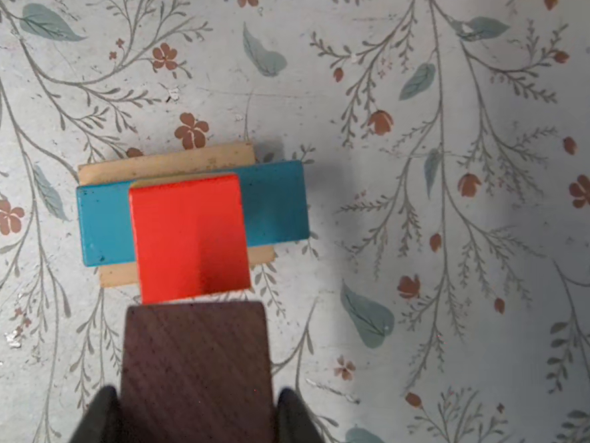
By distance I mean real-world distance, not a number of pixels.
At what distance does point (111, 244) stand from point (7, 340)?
3.44 inches

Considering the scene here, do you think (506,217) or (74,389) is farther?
(506,217)

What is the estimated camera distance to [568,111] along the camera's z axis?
0.841 feet

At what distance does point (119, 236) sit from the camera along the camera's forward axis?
0.165 m

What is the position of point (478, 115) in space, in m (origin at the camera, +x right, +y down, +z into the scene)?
(0.088, -0.051, 0.245)

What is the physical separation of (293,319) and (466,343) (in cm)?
8.8

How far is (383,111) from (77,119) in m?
0.150

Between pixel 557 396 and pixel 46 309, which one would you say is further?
pixel 557 396

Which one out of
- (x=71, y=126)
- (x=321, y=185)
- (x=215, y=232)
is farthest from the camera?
(x=321, y=185)

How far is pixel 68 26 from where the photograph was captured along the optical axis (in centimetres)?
18.9

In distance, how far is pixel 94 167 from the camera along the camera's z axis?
174 mm

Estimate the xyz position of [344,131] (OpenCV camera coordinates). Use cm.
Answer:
(2.2, -4.3, 22.9)

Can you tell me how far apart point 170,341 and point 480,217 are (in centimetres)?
19.8

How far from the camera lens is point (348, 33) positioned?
8.80 inches

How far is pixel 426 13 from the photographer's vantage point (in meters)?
0.232

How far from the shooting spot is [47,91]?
0.190 meters

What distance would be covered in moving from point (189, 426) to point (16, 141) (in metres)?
0.166

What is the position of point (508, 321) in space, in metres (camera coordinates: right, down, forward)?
(0.102, 0.044, 0.262)

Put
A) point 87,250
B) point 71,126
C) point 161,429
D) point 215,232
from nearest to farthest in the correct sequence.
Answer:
1. point 161,429
2. point 215,232
3. point 87,250
4. point 71,126

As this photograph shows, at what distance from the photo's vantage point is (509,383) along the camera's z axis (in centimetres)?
26.5

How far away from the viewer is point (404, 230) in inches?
9.55

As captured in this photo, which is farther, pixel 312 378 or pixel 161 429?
pixel 312 378

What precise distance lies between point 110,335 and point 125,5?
14.9cm
